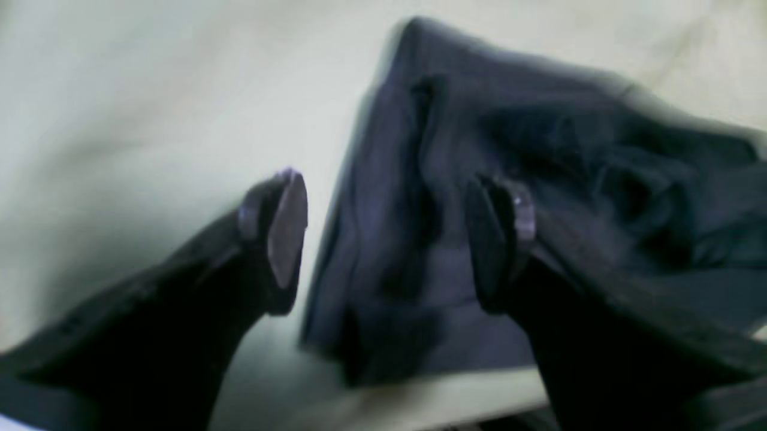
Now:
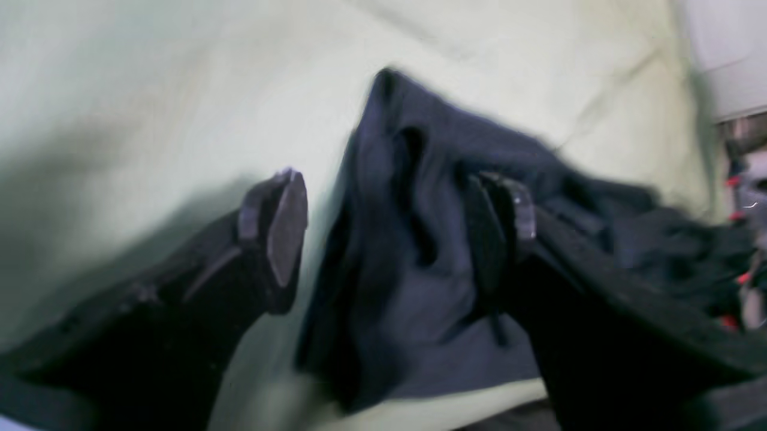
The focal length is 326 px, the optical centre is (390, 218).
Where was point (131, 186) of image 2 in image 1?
[152, 164]
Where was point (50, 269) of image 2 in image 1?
[88, 243]
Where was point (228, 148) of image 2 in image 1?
[239, 122]
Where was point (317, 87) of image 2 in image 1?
[327, 51]
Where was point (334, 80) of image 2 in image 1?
[346, 41]
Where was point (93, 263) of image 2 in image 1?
[123, 237]
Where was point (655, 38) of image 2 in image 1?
out of view
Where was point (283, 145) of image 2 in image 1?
[295, 113]
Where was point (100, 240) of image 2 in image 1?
[128, 215]
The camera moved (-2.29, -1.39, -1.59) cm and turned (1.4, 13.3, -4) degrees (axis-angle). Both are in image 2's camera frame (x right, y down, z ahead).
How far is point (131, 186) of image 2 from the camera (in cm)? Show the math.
Match in image 1: (152, 164)
Lens distortion: small
Without the rotation = (152, 164) rotated by (-1.4, -13.3, 4) degrees = (17, 137)
Shift in x = 17 − 131 = -114 px
Pixels from centre = 17 − 390 = -373 px
Depth = (focal length × move right − pixels from centre × move ahead) / shift = (326 × (-2.29) − (-373) × (-1.59)) / (-114) = (-746.54 − 593.07) / (-114) = -1339.61 / (-114) = 11.8 cm
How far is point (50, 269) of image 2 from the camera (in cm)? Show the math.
Match in image 1: (88, 243)
Lens distortion: small
Without the rotation = (88, 243) rotated by (-1.4, -13.3, 4) degrees = (-98, 229)
Shift in x = -98 − 50 = -148 px
Pixels from centre = -98 − 390 = -488 px
Depth = (focal length × move right − pixels from centre × move ahead) / shift = (326 × (-2.29) − (-488) × (-1.59)) / (-148) = (-746.54 − 775.92) / (-148) = -1522.46 / (-148) = 10.3 cm
